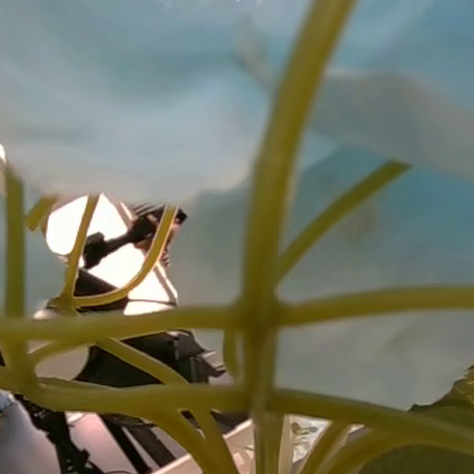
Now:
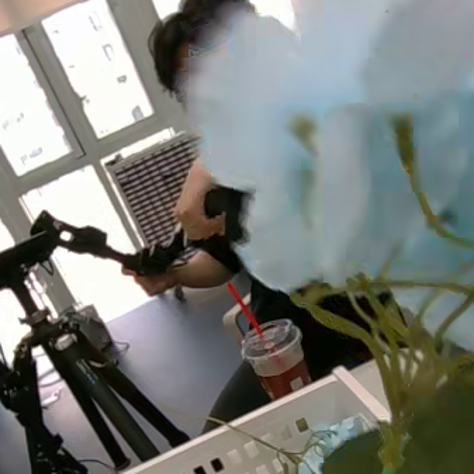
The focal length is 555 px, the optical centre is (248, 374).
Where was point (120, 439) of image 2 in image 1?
[141, 450]
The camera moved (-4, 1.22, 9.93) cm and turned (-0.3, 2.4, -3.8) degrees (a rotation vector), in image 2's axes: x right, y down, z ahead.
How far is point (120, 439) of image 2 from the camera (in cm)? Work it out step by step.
In image 1: (141, 450)
Lens distortion: small
With the camera's turn undone = (141, 450) rotated by (0.3, -2.4, 3.8) degrees = (112, 440)
Disparity in x = 112 - 120 = -8 px, too small to triangulate
Depth by eye: about 123.2 cm
